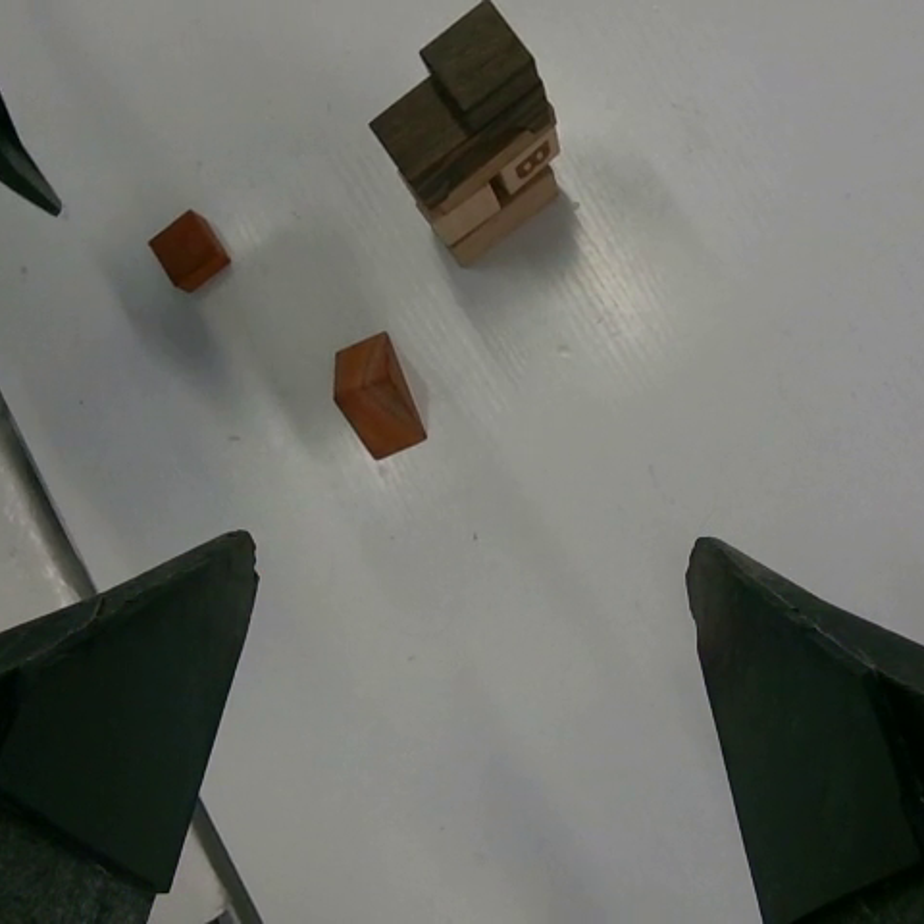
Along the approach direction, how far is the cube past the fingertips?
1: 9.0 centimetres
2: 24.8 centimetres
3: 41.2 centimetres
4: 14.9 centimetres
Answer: 2
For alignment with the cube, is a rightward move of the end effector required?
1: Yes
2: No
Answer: 2
